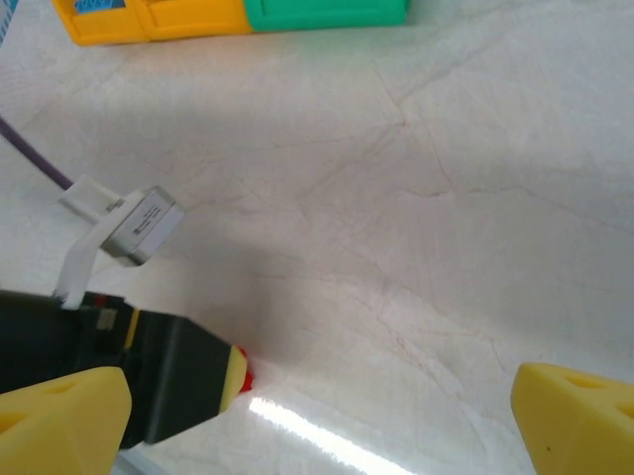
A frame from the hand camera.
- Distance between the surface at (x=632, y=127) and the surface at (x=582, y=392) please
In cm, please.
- 19.3 centimeters
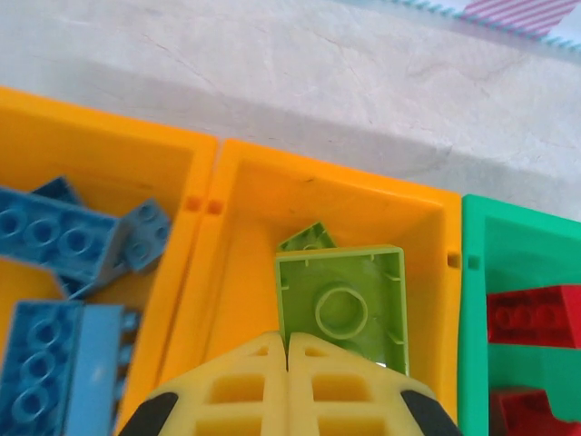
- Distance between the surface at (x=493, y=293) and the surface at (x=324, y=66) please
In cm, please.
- 20.5 centimeters
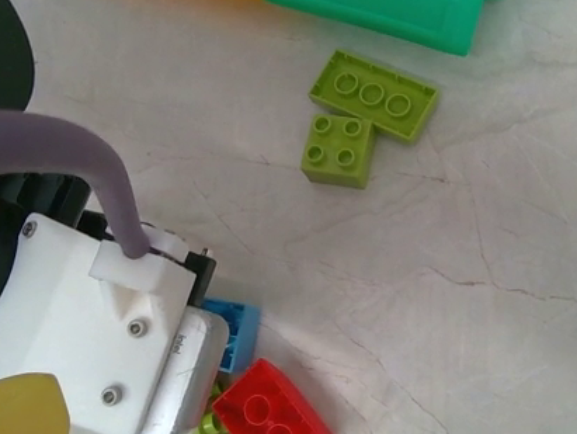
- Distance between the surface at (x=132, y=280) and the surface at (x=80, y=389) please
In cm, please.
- 3.9 centimeters
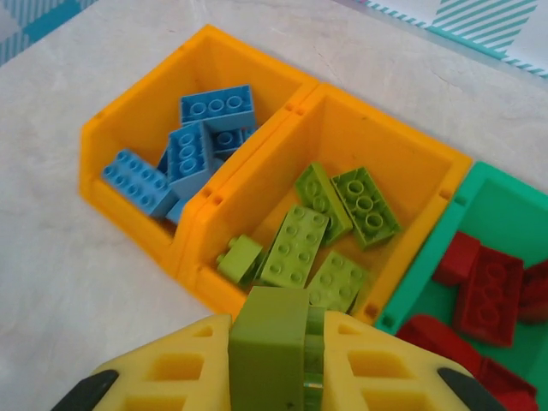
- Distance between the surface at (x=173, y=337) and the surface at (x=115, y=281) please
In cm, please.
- 23.0 centimeters
